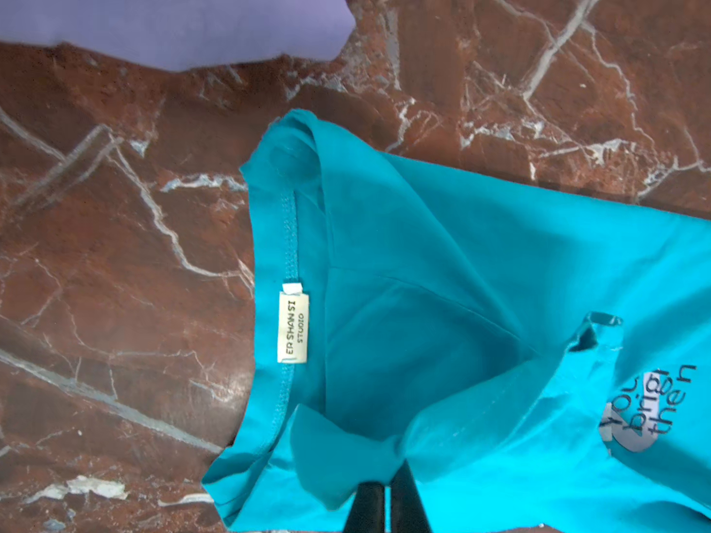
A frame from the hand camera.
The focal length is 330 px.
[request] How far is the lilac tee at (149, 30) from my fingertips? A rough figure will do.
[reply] Around 15 cm to the lilac tee at (149, 30).
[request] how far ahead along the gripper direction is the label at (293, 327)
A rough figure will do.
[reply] 9 cm ahead.
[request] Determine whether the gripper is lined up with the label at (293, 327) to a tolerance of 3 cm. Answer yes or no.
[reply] no
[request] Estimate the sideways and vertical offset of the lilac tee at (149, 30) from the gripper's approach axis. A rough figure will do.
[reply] It's 7 cm to the left and 11 cm up in the gripper's frame.
